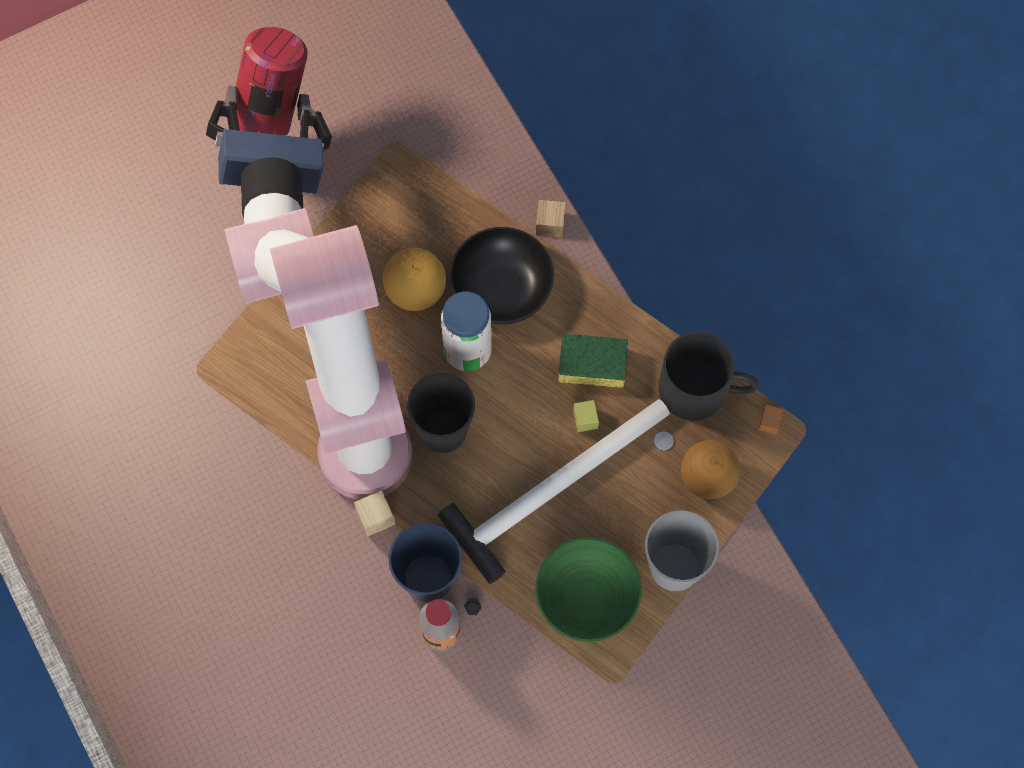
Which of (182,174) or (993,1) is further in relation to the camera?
(993,1)

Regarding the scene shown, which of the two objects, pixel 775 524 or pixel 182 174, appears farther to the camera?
pixel 775 524

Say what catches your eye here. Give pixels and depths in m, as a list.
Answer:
- mug [699,376]: 2.626 m
- cube [550,218]: 2.669 m

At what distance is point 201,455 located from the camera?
2.593 meters

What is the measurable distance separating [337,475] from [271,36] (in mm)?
560

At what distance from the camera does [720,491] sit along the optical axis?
99.46 inches

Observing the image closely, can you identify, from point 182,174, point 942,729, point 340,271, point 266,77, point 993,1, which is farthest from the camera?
point 993,1

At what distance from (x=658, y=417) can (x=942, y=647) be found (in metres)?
0.987

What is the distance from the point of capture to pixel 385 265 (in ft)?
8.797

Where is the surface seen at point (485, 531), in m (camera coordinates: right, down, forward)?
(-0.033, 0.186, 2.532)

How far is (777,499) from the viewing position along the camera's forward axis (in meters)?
3.410

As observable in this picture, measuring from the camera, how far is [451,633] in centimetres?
243.5

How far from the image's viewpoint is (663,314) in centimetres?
352.2

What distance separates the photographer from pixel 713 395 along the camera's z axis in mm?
2528

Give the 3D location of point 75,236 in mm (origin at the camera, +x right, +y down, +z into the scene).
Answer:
(-587, -198, 2696)

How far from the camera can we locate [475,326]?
2508 mm

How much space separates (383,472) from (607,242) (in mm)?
1134

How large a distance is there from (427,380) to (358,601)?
0.959ft
